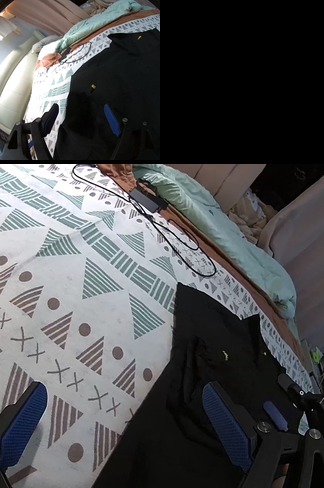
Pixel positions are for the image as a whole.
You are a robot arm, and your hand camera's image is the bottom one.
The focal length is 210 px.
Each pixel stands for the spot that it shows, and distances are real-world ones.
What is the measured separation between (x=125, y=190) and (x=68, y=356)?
0.525 m

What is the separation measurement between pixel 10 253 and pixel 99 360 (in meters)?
0.165

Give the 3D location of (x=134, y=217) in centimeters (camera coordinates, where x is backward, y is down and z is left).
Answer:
(-41.5, -24.5, 5.5)

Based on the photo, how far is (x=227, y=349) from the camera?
358mm

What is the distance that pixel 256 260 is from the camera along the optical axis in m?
1.014

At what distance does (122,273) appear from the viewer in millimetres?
297

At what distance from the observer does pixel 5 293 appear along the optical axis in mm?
155

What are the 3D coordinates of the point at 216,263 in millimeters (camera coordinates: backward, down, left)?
(-587, -187, -170)

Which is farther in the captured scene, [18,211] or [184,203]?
[184,203]

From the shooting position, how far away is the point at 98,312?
9.09 inches

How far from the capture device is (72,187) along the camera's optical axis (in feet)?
1.125

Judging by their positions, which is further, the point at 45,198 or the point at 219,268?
the point at 219,268

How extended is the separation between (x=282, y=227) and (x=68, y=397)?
1420 millimetres

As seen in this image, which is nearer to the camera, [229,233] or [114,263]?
[114,263]

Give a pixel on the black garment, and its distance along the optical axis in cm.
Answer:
[208,360], 29.6 cm

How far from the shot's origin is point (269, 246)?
1157 millimetres

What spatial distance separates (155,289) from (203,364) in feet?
0.463

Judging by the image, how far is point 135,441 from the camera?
0.539ft
